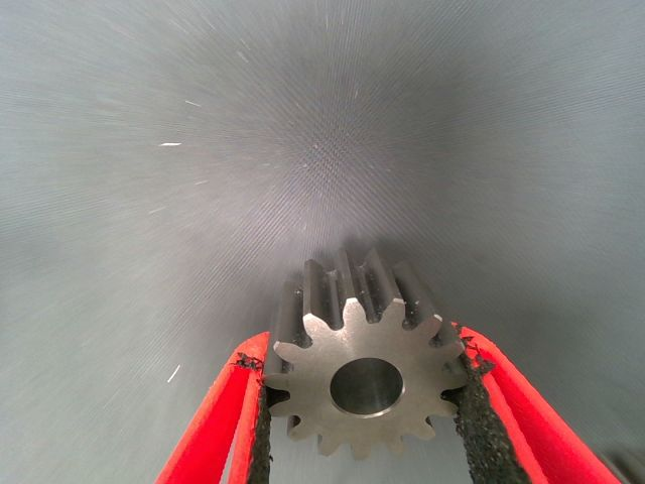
Operator: Which is closest to the camera between the spot at pixel 264,101 and the smaller gear at pixel 348,292?
Robot: smaller gear at pixel 348,292
Operator: Find the distance between the spot at pixel 56,314 and the camera. Use m. Roughly is fine.
Robot: 0.11
Operator: Distance from camera to the spot at pixel 84,298: does it exceed 0.06 m? Write 1 for yes and 0 for no.
Robot: 1
